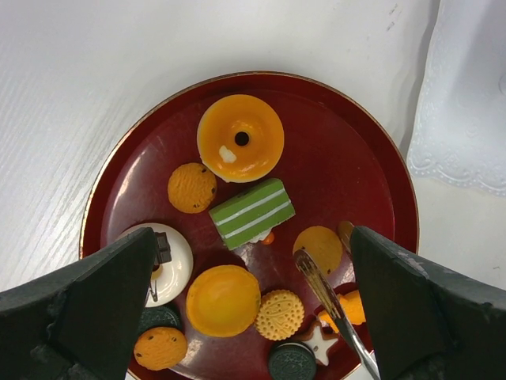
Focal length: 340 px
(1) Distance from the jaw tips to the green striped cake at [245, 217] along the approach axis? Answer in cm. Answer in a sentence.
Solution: Ignoring sideways offset, the green striped cake at [245, 217] is ahead of the fingertips along the gripper's axis by 8.0 centimeters.
